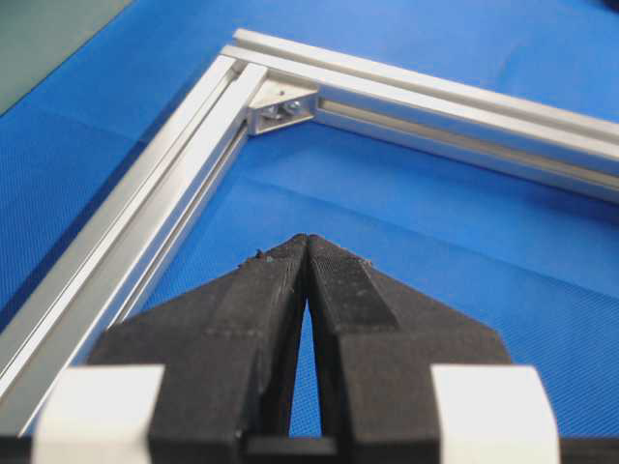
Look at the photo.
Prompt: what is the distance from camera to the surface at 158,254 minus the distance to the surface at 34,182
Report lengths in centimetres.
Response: -4.2 cm

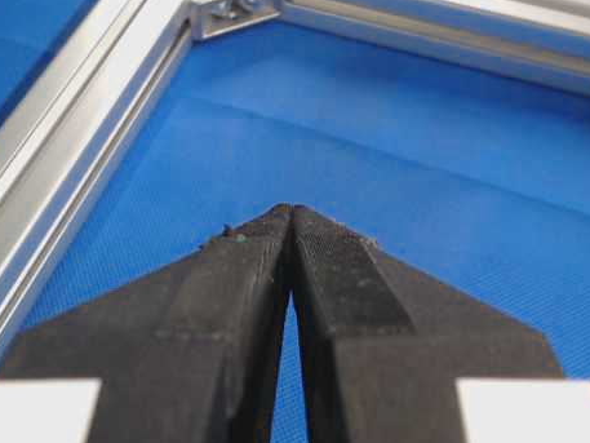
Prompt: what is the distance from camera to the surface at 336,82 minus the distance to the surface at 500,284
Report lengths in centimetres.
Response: 5.6 cm

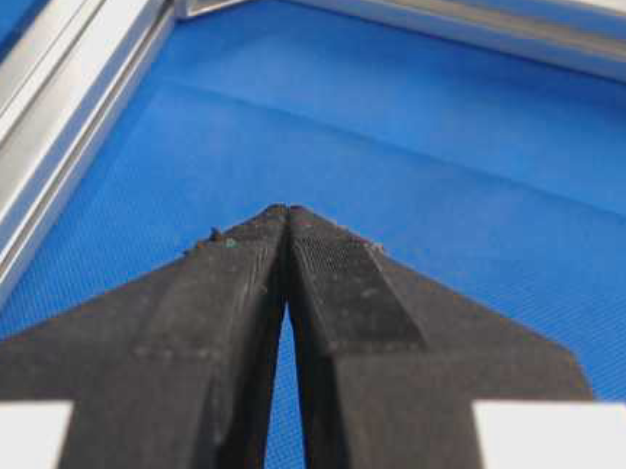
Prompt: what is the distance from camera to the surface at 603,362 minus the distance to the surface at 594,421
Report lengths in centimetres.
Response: 18.8 cm

